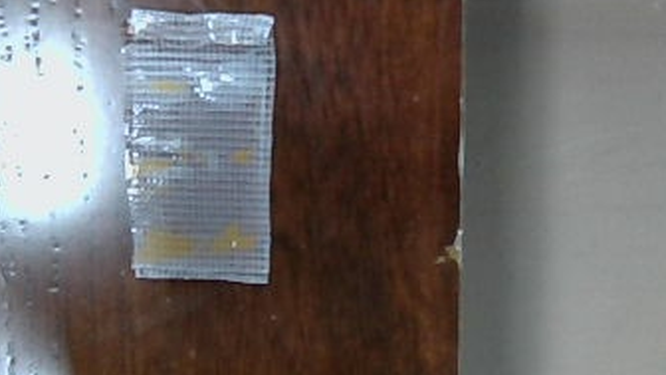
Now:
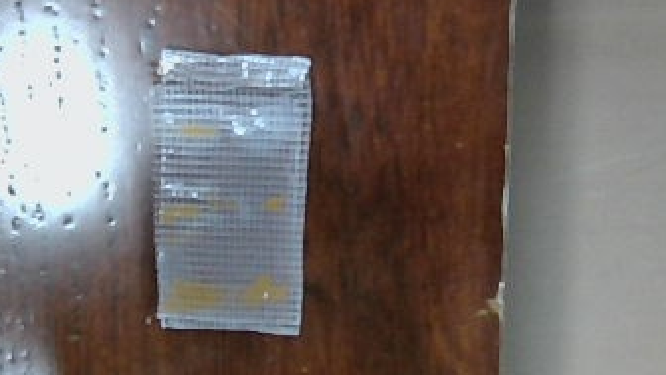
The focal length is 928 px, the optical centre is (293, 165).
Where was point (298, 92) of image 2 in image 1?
[262, 48]
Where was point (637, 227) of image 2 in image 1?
[610, 207]
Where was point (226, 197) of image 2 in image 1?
[196, 150]
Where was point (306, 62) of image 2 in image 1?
[269, 20]
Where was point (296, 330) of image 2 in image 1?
[264, 278]
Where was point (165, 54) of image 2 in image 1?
[136, 14]
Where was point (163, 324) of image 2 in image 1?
[138, 274]
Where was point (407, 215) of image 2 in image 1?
[368, 166]
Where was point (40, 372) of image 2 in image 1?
[21, 323]
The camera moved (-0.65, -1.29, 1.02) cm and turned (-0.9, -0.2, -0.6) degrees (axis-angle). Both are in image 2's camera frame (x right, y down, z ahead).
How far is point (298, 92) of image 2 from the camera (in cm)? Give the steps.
Match in image 1: (262, 48)
Lens distortion: small
Without the rotation = (262, 48) rotated by (0.9, 0.2, 0.6) degrees = (266, 33)
Parallax in y = 33 - 92 = -59 px
Pixels from centre = 33 - 165 = -132 px
Depth = (focal length * move down - pixels from centre * move ahead) / parallax = (928 * (-1.29) - (-132) * 1.02) / (-59) = (-1197.12 - (-134.64)) / (-59) = -1062.48 / (-59) = 18.0 cm
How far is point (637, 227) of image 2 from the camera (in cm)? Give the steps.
Match in image 1: (610, 207)
Lens distortion: small
Without the rotation = (610, 207) rotated by (0.9, 0.2, 0.6) degrees = (613, 196)
Parallax in y = 196 - 227 = -31 px
Pixels from centre = 196 - 165 = 31 px
Depth = (focal length * move down - pixels from centre * move ahead) / parallax = (928 * (-1.29) - 31 * 1.02) / (-31) = (-1197.12 - 31.62) / (-31) = -1228.74 / (-31) = 39.6 cm
